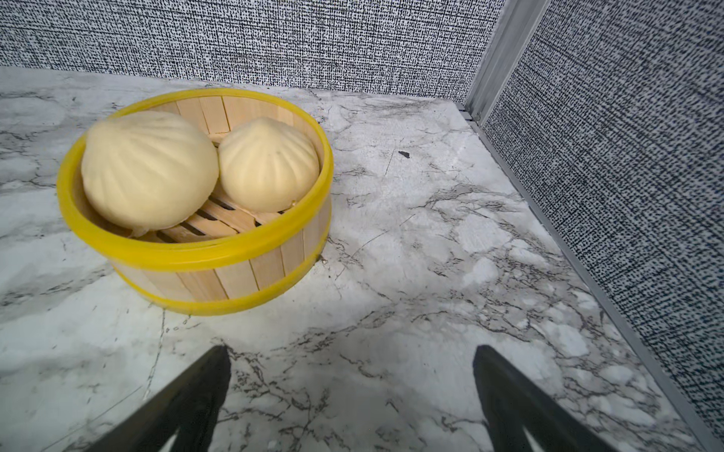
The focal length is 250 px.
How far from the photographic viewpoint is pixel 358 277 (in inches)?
7.80

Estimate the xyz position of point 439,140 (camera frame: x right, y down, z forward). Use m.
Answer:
(0.117, -0.100, 0.344)

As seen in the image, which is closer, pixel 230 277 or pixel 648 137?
pixel 230 277

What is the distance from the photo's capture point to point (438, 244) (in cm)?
23.1

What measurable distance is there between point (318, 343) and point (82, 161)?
17.5 centimetres

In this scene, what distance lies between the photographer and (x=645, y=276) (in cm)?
24.3

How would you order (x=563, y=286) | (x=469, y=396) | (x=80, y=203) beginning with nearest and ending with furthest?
(x=80, y=203), (x=469, y=396), (x=563, y=286)

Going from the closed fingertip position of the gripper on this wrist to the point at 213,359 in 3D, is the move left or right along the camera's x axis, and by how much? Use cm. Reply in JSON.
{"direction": "left", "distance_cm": 4.9}

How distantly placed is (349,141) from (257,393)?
0.833 feet

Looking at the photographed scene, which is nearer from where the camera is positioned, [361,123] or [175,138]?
[175,138]

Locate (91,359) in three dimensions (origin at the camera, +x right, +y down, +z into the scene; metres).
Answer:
(-0.150, 0.075, 0.145)

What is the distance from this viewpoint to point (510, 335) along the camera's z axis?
0.19 m

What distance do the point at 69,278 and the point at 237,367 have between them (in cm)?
13.2

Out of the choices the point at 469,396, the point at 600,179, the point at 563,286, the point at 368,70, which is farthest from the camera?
the point at 368,70

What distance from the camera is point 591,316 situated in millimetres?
206

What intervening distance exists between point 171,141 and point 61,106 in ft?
0.88

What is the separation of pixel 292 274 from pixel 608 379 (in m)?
0.23

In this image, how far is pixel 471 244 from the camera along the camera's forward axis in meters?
0.24

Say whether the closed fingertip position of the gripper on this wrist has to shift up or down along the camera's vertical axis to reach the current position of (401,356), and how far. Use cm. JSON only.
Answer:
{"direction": "down", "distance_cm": 3.5}

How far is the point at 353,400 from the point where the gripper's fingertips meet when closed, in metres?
0.07

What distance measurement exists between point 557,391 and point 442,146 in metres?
0.26

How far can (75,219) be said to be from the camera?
129 mm

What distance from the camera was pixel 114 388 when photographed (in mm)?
138

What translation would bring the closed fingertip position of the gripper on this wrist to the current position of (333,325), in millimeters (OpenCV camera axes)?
(-14, 17, 78)

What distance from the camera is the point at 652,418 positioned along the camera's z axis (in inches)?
6.54

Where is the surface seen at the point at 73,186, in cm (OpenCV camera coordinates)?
(-15.6, -1.7, 14.1)

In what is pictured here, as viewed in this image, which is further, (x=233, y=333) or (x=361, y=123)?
(x=361, y=123)
